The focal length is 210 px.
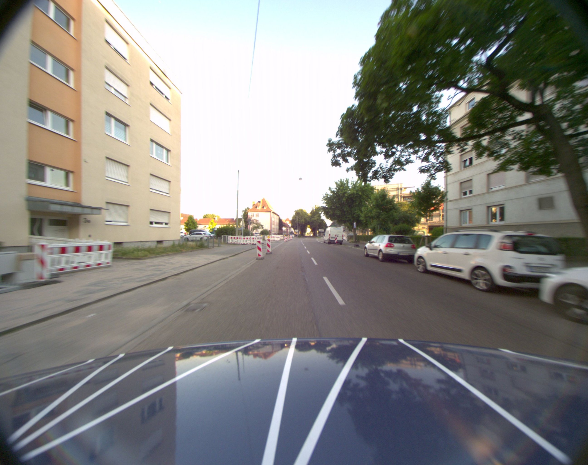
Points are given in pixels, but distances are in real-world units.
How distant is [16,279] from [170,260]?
6481 mm

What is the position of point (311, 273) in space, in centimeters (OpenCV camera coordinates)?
(69, 165, 878)

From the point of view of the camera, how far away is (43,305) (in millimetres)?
4729

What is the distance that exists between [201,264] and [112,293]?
17.4 feet

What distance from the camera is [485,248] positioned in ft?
17.5

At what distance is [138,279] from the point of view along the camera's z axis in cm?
729

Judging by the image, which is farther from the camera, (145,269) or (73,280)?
(145,269)

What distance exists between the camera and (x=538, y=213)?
54.2 feet

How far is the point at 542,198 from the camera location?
49.0ft

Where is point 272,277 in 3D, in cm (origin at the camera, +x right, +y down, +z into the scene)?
(-91, 168, 818)

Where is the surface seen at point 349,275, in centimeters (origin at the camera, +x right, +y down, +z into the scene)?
(217, 160, 821)

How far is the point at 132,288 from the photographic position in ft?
20.4

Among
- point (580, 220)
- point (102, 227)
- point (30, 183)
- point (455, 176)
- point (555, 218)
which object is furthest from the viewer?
point (455, 176)

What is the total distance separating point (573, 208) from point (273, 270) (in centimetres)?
1115

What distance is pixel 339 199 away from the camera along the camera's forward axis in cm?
3483

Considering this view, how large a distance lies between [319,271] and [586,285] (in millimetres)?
6862

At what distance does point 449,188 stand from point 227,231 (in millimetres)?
29428

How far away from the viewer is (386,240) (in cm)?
1073

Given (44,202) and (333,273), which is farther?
(44,202)

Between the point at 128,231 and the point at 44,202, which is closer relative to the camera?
the point at 44,202

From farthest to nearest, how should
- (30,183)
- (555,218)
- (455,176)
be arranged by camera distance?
(455,176), (555,218), (30,183)

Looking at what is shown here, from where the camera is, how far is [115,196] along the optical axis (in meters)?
13.2

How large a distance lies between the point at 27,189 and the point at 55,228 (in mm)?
2219
